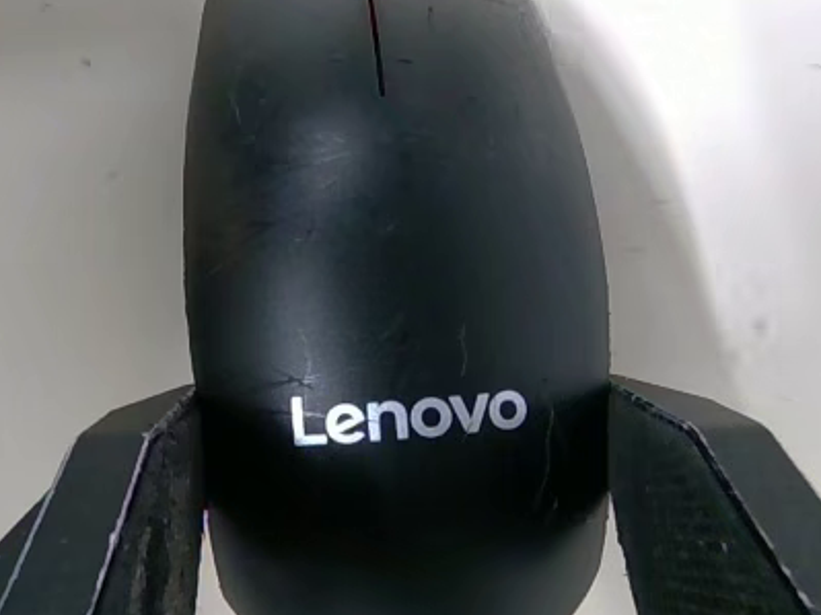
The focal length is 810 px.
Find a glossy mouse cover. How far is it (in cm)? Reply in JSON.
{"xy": [396, 260], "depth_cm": 8.9}
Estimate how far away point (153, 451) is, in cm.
7.3
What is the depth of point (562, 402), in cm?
9.0
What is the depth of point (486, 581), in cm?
8.6
